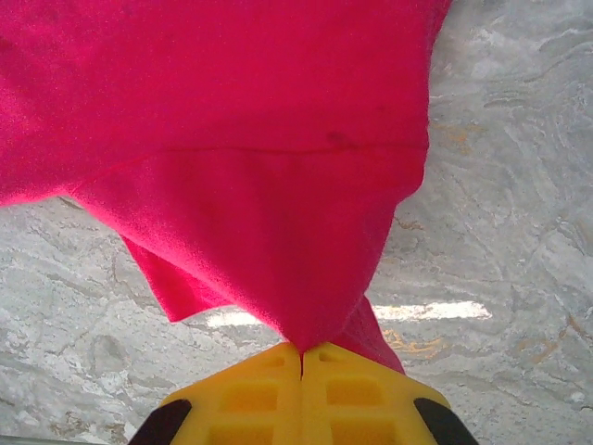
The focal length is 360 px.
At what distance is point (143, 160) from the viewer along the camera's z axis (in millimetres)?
199

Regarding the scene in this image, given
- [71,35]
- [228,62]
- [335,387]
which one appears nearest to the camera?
[335,387]

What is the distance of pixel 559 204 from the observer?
168 mm

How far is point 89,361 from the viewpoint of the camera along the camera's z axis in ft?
0.844

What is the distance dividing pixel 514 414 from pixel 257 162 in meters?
0.189

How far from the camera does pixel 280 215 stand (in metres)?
0.163

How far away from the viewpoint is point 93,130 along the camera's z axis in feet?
0.700

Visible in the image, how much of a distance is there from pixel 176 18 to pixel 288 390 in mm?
199

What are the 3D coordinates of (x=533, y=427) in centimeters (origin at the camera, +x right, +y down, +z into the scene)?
(12.4, 10.8, 18.8)

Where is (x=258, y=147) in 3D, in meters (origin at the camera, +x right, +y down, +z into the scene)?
(-0.020, -0.039, 0.186)

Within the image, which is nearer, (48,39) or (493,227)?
(493,227)

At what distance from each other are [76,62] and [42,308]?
0.567ft

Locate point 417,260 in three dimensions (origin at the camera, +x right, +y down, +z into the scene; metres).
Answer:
(0.062, 0.019, 0.189)

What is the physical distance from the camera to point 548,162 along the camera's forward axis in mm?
166

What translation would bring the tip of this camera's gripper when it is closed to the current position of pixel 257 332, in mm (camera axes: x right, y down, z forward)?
(-26, 31, 126)

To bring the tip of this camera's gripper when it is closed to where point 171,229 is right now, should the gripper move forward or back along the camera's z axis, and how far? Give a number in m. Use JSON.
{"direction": "forward", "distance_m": 0.080}

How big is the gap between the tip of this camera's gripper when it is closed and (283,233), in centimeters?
7.0

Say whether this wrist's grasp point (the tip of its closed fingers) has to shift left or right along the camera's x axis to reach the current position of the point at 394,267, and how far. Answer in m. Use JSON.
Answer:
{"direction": "right", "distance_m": 0.050}

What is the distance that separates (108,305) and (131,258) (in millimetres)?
41

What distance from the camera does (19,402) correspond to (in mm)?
283

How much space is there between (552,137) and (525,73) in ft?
0.104

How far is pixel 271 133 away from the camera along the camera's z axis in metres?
0.186

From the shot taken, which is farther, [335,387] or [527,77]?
[527,77]

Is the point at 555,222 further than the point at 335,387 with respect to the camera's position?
Yes

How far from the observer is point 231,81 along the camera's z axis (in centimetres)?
18.9

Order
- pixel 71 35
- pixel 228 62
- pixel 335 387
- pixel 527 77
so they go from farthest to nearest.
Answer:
pixel 71 35 > pixel 228 62 > pixel 527 77 > pixel 335 387

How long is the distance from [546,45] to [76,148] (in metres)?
0.253
